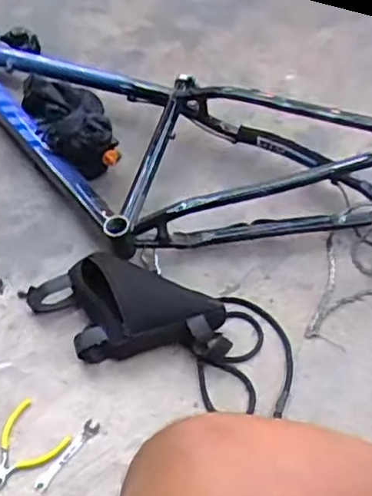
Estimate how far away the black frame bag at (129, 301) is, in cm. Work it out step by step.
Edge pixels: (31, 310), (222, 303)
Actual span parallel to the image plane ~ 29.3 cm
Apparent span = sqrt((222 - 31)**2 + (310 - 303)**2) = 191 px
Focal length ~ 610 px
Distance from the camera = focal length * actual span / apparent span = 610 * 29.3 / 191 = 93.6 cm
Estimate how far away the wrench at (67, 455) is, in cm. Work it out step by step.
Edge pixels: (97, 420), (37, 491)
Actual span parallel to the image plane ~ 12.3 cm
Apparent span = sqrt((97 - 37)**2 + (491 - 420)**2) = 93 px
Distance from the camera = focal length * actual span / apparent span = 610 * 12.3 / 93 = 80.7 cm
